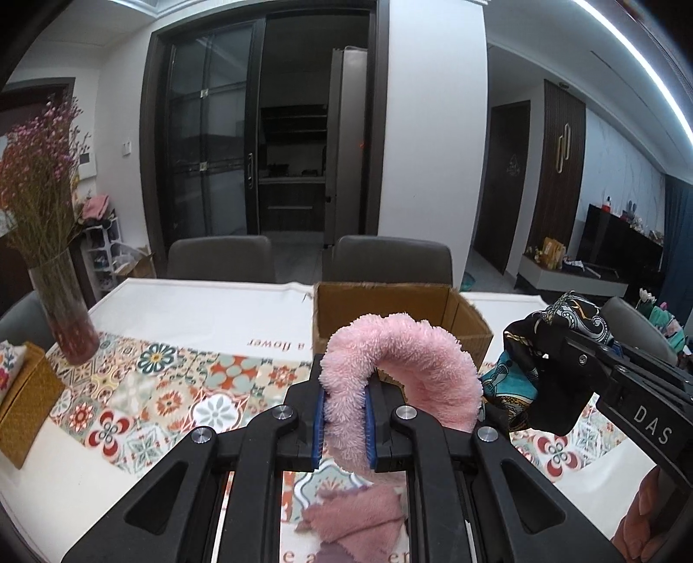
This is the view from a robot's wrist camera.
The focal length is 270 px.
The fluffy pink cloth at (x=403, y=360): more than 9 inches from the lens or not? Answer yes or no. No
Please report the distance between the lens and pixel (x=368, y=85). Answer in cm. 117.2 centimetres
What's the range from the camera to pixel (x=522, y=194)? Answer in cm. 225.4 centimetres
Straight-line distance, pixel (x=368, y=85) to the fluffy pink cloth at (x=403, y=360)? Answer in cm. 162.4 centimetres
